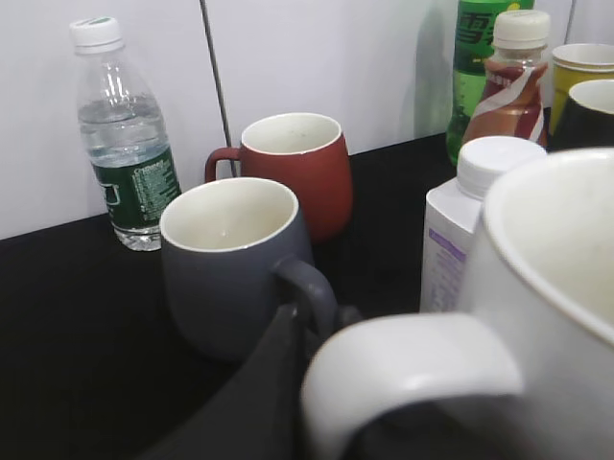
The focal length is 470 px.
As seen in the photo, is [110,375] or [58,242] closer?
[110,375]

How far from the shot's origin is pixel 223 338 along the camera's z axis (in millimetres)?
260

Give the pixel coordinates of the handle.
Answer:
(413, 368)

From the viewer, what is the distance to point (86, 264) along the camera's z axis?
1.196 ft

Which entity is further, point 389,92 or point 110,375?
point 389,92

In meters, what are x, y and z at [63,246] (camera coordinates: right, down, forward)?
(-0.198, 0.027, 0.387)

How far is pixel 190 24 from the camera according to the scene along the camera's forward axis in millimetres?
388

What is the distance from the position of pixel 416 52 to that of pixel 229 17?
0.616 ft

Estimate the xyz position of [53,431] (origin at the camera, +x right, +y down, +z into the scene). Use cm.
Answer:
(-13.1, 11.2, 24.5)

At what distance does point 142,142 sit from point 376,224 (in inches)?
7.44

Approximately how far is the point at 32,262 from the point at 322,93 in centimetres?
28.8

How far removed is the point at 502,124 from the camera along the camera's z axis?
30.9 centimetres

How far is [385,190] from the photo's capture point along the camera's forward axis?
424 millimetres

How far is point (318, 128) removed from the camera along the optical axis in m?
0.380

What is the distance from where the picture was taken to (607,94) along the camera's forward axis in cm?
39.4

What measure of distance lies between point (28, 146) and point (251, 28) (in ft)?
0.681

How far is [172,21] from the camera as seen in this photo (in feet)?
1.252

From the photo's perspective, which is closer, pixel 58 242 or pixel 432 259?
pixel 432 259
